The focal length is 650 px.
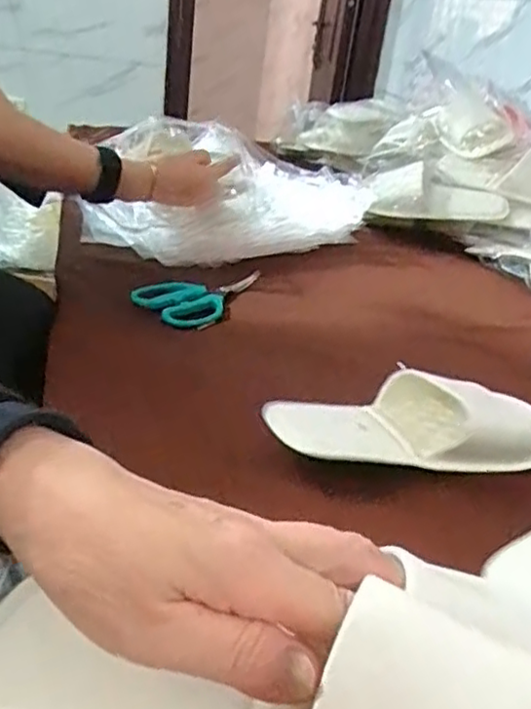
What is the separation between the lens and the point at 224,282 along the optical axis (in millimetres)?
724

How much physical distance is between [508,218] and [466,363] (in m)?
0.394

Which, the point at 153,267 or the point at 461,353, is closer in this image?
the point at 461,353

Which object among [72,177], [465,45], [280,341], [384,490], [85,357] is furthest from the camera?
[465,45]

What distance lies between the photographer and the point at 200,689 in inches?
9.48

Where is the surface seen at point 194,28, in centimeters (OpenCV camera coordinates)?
(-26.1, -119.3, 238.5)

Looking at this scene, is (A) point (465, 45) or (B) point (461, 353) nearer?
(B) point (461, 353)

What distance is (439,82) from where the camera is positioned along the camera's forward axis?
3.997ft

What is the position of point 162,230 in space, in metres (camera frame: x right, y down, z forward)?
(-0.122, -0.146, 0.773)

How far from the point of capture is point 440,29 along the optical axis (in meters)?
2.375

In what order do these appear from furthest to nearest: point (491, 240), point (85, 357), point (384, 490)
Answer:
1. point (491, 240)
2. point (85, 357)
3. point (384, 490)

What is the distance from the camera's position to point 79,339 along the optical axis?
1.946ft

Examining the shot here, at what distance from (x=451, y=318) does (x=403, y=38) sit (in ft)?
7.177

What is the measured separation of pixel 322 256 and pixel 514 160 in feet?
1.250

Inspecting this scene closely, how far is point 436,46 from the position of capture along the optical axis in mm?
2421

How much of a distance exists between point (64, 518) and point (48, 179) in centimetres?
58.9

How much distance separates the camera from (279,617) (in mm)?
212

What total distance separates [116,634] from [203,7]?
8.692ft

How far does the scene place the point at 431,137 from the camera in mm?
1114

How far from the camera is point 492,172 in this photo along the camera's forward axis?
1015mm

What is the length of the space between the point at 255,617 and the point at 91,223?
70.3cm

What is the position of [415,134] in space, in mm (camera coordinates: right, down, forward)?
(257, -377, 1117)

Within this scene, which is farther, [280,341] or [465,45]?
[465,45]
